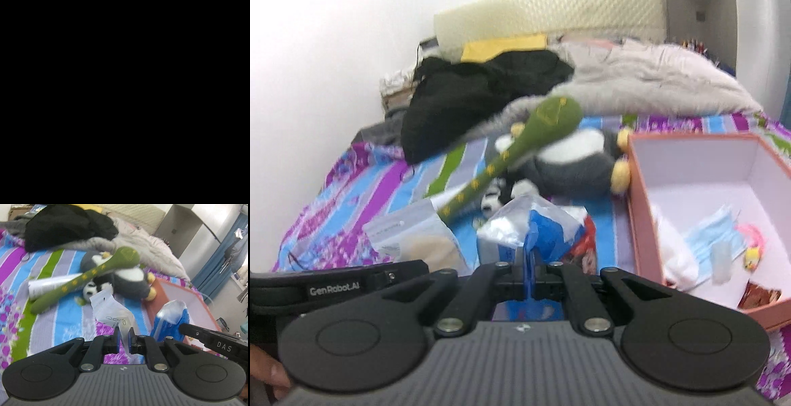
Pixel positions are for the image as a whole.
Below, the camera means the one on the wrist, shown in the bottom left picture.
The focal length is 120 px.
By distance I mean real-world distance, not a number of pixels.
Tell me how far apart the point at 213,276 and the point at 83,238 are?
7.759 feet

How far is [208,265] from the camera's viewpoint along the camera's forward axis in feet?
6.627

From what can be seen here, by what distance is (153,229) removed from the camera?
1780mm

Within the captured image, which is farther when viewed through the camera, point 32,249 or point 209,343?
point 32,249

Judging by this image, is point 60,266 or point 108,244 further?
point 108,244

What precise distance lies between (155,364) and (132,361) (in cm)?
28.9

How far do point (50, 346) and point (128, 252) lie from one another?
16.47 inches

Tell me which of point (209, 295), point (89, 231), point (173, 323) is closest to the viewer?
point (173, 323)

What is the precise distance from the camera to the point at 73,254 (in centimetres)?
52.9

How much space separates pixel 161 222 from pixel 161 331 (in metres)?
2.162

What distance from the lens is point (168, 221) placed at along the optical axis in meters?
1.714

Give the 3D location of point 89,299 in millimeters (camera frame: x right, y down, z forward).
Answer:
(-112, -17, 387)

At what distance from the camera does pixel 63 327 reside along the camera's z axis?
308 mm

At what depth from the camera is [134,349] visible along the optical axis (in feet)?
0.322

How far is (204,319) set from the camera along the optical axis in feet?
1.772

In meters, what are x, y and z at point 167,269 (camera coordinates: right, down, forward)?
(0.314, -0.255, 0.836)

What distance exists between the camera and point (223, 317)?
1.825 meters
